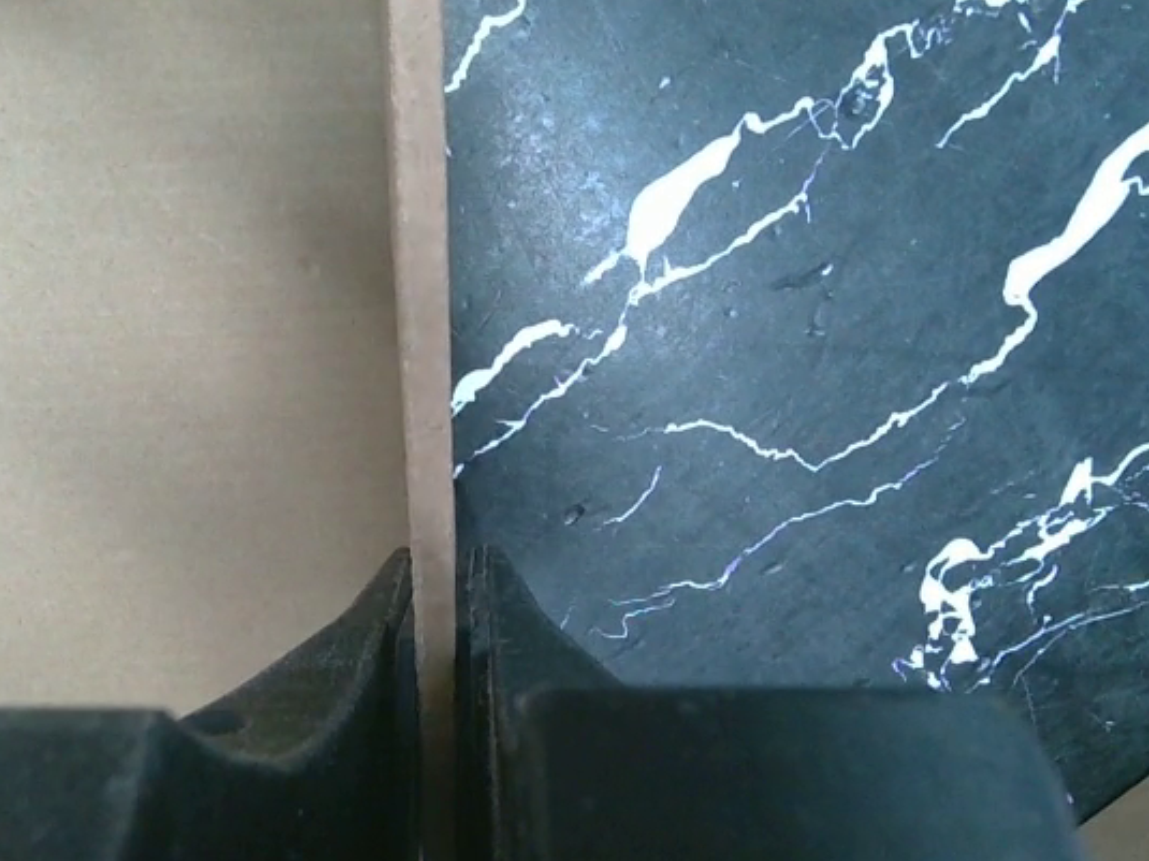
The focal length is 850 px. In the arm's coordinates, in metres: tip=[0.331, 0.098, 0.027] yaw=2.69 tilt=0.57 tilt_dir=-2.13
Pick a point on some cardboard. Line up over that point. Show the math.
Cardboard: pixel (108, 469)
Spot straight below the gripper: (447, 556)
Gap right in the image ≈ -0.059 m
Gap up in the image ≈ 0.015 m
Image right, in the arm's axes = (cos(yaw), sin(yaw)) = (cos(2.69), sin(2.69)) = (-0.900, 0.436)
Image up, in the arm's axes = (-sin(yaw), cos(yaw)) = (-0.436, -0.900)
Move = gap right * image right + gap up * image up = -0.059 * (-0.900, 0.436) + 0.015 * (-0.436, -0.900) = (0.047, -0.039) m
Target = tip + move = (0.331, 0.098) + (0.047, -0.039) = (0.378, 0.059) m
Distance to move = sqrt(0.047^2 + (-0.039)^2) = 0.061 m
Lined up to begin with (within 0.02 m)? 0.061 >= 0.02, so no
